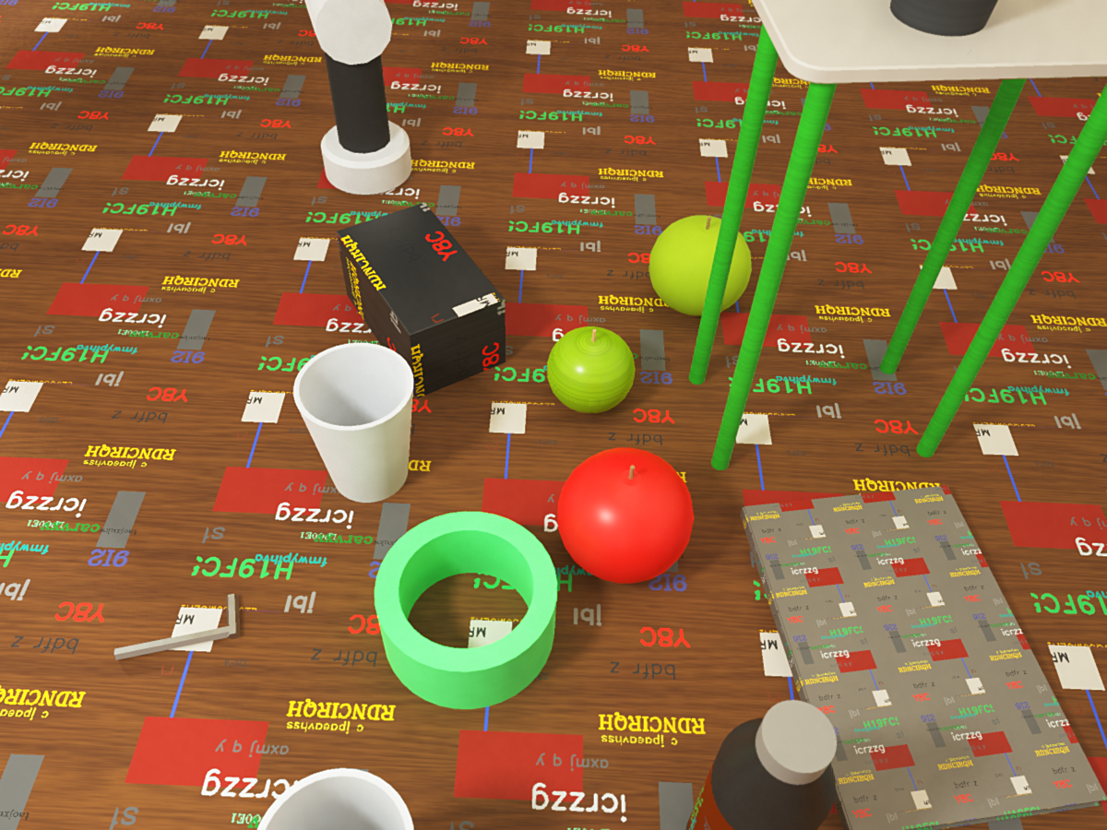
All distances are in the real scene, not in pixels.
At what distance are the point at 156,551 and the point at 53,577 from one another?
6.0 centimetres

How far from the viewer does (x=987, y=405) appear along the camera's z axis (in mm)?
697

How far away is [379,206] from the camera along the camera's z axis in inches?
32.62

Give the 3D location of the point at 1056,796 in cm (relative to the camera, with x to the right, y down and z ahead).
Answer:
(26.8, 20.3, 50.2)

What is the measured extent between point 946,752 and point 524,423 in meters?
0.335

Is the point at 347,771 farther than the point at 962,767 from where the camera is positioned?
No

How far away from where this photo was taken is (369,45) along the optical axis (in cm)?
73.9

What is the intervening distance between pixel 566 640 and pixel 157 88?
28.36 inches

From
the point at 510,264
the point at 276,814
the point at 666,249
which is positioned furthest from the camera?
the point at 510,264

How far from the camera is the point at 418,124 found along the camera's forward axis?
913 mm

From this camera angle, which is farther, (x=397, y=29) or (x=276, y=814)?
(x=397, y=29)

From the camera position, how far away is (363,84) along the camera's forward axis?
771mm

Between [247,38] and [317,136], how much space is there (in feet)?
0.681

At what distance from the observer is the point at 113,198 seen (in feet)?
2.701

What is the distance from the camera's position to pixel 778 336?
738 mm

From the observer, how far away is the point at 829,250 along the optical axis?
31.84 inches

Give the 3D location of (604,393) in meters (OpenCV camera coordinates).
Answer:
(0.035, -0.015, 0.644)

